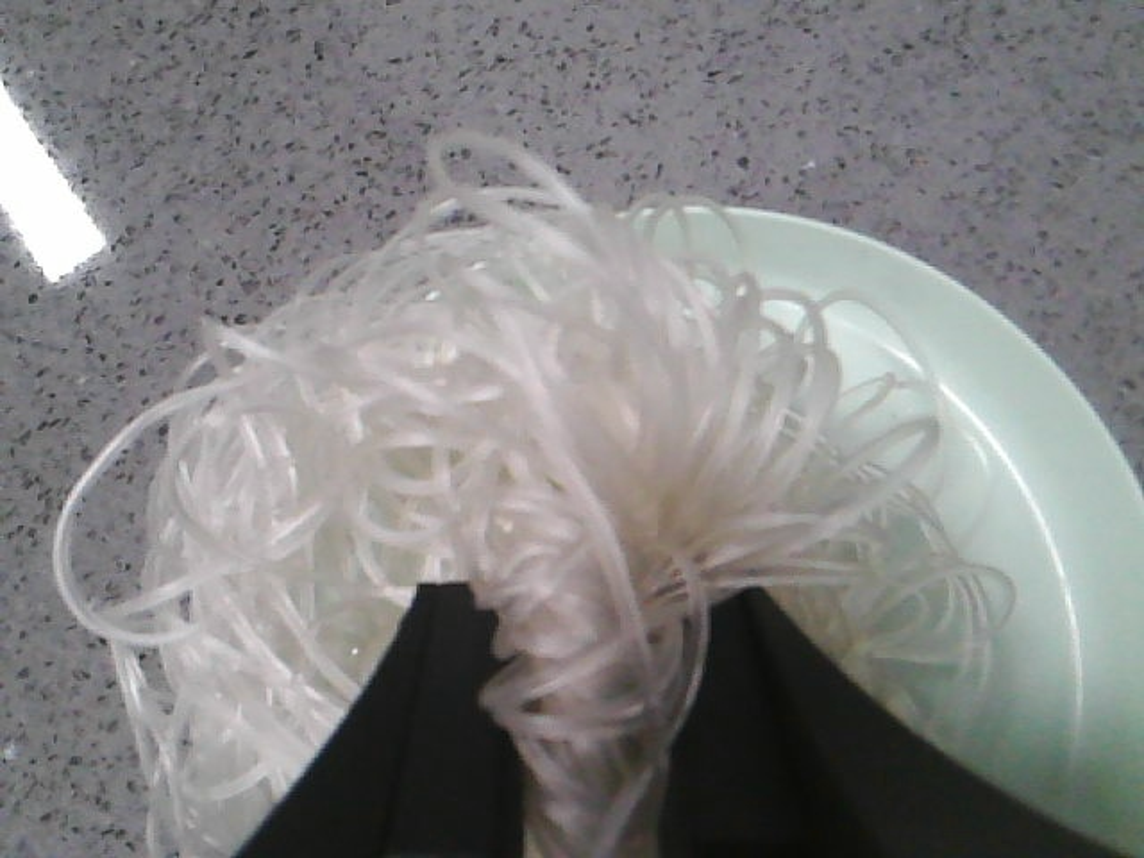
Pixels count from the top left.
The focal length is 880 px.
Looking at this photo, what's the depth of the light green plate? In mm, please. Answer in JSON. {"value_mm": 179}
